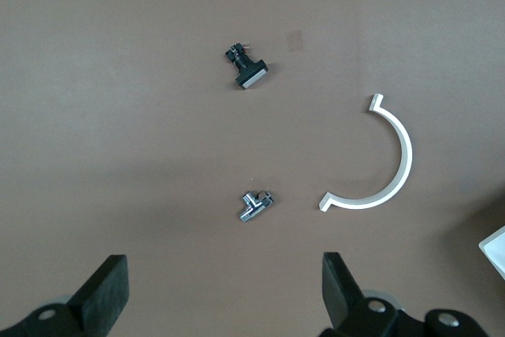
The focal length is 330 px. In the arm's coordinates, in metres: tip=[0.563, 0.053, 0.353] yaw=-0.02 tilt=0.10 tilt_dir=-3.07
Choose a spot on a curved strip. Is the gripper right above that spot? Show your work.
Curved strip: at (384, 195)
Going straight down, the gripper lands at: (265, 152)
Gap right in the picture ≈ 0.179 m
Gap up in the picture ≈ -0.063 m
Picture right, in the arm's axes = (cos(yaw), sin(yaw)) = (cos(-0.02), sin(-0.02)) = (1.000, -0.020)
Picture up, in the arm's axes = (-sin(yaw), cos(yaw)) = (0.020, 1.000)
Move = gap right × picture right + gap up × picture up = 0.179 × (1.000, -0.020) + (-0.063) × (0.020, 1.000) = (0.178, -0.067) m
Target = tip + move = (0.563, 0.053) + (0.178, -0.067) = (0.741, -0.014) m
Distance to move = √(0.178² + (-0.067)²) = 0.190 m
Lined up (within 0.02 m)? 0.190 ≥ 0.02, so no
